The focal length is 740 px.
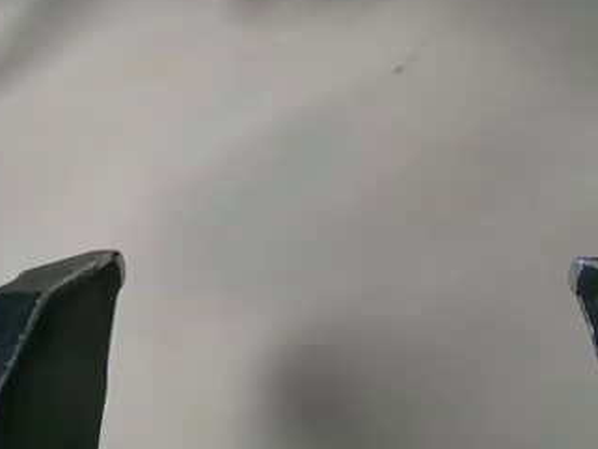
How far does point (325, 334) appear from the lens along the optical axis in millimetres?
131

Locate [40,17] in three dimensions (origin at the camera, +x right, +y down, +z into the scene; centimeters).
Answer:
(-7.3, -5.8, 20.3)

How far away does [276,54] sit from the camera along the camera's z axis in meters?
0.173

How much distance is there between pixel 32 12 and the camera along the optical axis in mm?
205

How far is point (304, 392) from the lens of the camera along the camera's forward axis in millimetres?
126

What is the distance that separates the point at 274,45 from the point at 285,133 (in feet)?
0.088

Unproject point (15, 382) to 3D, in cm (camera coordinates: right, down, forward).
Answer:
(-2.5, 1.4, 6.5)

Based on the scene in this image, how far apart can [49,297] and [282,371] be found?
61mm

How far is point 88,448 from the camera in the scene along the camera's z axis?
8.4 centimetres

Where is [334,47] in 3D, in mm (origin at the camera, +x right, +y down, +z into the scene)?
(8, -41, 169)

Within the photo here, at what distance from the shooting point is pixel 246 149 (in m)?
0.160

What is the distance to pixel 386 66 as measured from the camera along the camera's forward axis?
0.162 m

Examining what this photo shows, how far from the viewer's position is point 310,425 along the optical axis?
12.2cm

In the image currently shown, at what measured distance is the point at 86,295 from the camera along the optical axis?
0.285 ft
